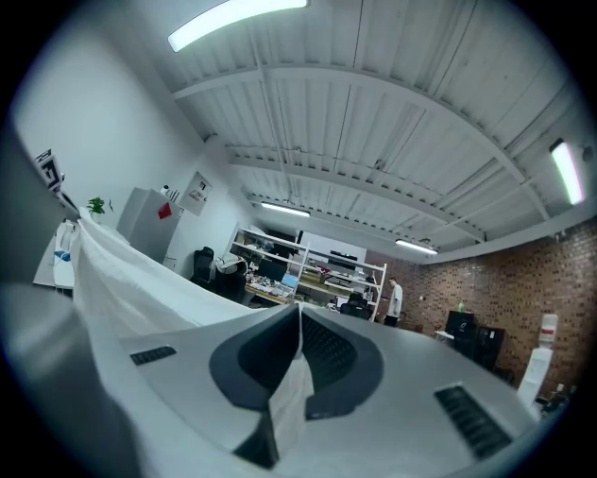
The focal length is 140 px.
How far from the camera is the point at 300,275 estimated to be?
3062 millimetres

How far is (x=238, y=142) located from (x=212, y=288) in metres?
2.442

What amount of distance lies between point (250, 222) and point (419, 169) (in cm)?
415.7

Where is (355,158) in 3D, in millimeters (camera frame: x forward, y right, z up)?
(1644, 753, 1069)

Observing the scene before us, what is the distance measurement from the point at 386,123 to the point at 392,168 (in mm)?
662

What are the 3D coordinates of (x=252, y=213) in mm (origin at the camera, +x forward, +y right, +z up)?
(4151, -1389, 758)

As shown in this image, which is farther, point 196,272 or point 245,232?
point 245,232

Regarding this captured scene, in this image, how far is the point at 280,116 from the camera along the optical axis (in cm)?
136.9

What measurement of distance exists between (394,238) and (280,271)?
2886mm

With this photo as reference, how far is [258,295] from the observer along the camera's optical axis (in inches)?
84.26

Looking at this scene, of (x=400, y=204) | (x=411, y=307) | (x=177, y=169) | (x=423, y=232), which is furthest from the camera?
(x=411, y=307)

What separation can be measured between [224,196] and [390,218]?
338.8 centimetres

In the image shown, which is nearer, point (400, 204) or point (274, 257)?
point (400, 204)

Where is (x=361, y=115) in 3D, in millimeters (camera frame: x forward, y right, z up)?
(1077, 627, 1239)

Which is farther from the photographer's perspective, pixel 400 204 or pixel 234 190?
pixel 234 190

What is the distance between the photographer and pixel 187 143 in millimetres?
1508

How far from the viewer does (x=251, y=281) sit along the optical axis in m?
2.625

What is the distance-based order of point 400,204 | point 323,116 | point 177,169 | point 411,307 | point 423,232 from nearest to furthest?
point 323,116 < point 177,169 < point 400,204 < point 423,232 < point 411,307

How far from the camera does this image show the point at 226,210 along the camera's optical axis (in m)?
2.927

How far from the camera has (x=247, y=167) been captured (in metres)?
2.292

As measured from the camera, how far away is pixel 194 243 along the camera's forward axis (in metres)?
2.075

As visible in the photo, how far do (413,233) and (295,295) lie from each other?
309.9 centimetres

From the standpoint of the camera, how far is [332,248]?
502.3cm
